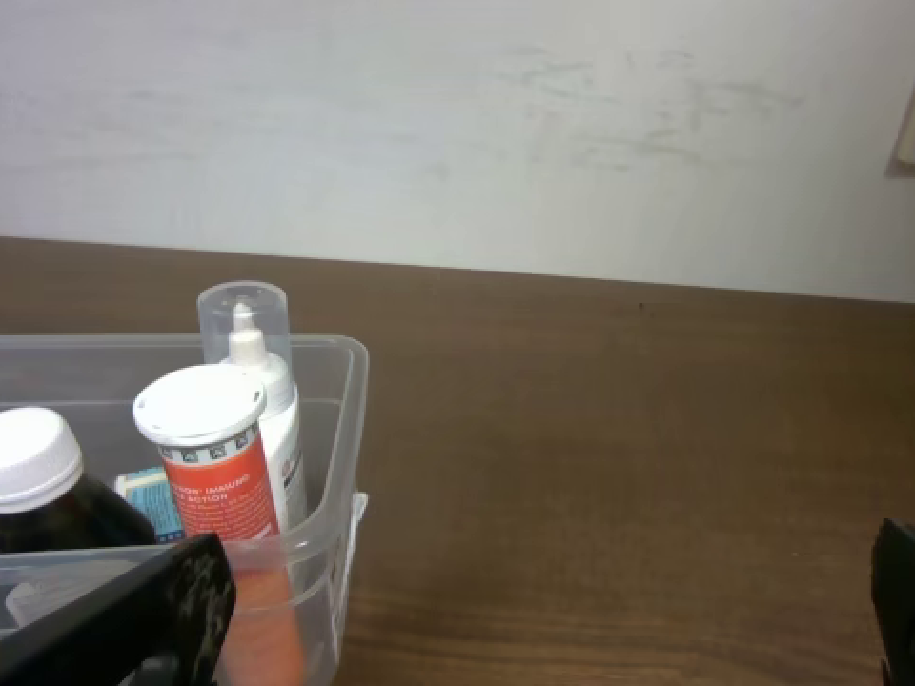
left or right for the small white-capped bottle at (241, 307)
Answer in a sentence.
It's left for the small white-capped bottle at (241, 307).
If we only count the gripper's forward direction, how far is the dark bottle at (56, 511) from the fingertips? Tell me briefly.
83 mm.
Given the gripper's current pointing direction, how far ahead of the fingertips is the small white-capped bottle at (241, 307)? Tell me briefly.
Estimated 131 mm.
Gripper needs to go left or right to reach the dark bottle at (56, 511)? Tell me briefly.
Confirmed: left.
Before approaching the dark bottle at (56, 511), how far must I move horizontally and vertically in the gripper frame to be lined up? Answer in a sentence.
It's 152 mm left and 61 mm down.
